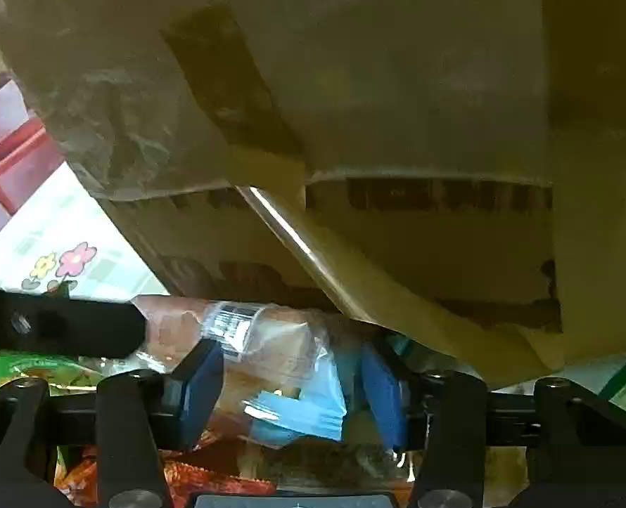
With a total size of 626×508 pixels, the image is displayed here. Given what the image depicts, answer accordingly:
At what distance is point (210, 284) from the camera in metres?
0.260

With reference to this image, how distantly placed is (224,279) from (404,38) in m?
0.160

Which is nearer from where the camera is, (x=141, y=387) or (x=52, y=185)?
(x=141, y=387)

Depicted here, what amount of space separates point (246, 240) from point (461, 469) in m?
0.162

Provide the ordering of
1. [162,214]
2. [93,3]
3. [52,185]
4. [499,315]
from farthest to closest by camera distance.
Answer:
1. [52,185]
2. [162,214]
3. [499,315]
4. [93,3]

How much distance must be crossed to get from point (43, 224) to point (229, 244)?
0.332 metres

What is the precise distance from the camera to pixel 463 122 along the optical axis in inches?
5.26

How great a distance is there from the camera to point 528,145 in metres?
0.131

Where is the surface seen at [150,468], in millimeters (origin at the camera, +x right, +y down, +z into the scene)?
(-22, 30, 66)

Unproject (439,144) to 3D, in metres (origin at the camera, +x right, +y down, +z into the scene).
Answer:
(0.035, -0.030, 0.142)

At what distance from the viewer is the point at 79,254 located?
0.406 meters

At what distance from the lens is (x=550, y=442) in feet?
0.229

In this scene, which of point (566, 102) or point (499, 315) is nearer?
point (566, 102)

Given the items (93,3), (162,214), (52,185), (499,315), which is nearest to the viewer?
(93,3)

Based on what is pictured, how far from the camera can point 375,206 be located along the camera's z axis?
0.171m

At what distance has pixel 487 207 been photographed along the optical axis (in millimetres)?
155

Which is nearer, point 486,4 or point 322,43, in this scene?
point 486,4

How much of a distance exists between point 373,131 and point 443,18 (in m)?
0.043

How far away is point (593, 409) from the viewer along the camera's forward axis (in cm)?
7.8

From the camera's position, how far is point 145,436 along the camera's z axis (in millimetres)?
74

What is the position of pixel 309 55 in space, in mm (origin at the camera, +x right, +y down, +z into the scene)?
(-1, -52, 133)

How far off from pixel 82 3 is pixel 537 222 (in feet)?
0.519

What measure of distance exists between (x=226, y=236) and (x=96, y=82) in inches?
3.31
